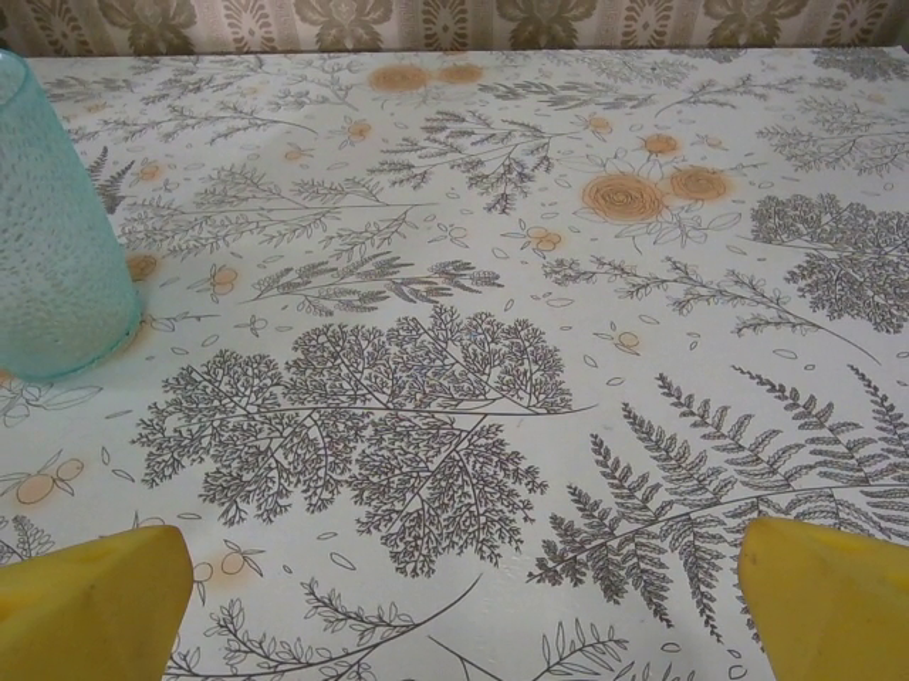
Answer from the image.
tool-frame move to the teal cup located at (50, 227) - Left by 12.8 cm, up by 3.1 cm and forward by 10.2 cm.
